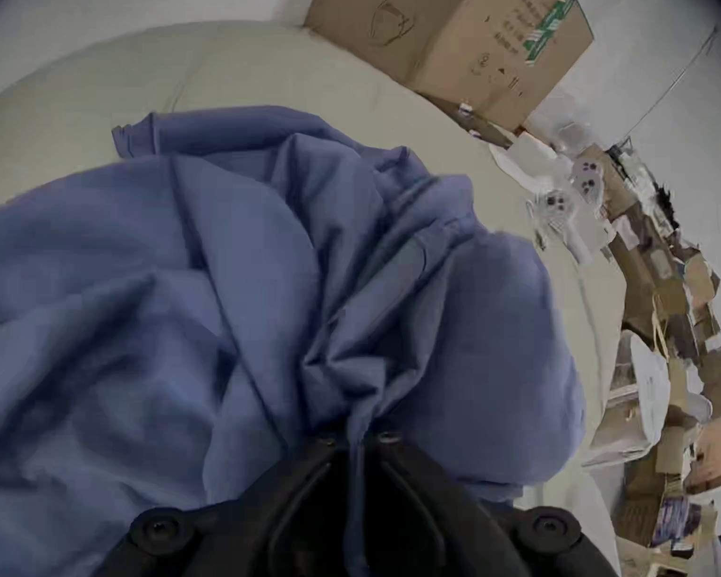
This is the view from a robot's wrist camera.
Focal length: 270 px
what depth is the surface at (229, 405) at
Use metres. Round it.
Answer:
about 0.09 metres
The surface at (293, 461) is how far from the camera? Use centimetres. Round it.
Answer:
about 7 centimetres
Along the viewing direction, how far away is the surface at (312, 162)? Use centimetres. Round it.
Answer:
about 14 centimetres
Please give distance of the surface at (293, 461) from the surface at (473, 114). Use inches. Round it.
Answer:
about 30 inches
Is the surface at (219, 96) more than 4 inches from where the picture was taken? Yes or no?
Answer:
yes
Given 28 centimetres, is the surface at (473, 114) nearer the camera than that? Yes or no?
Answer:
no
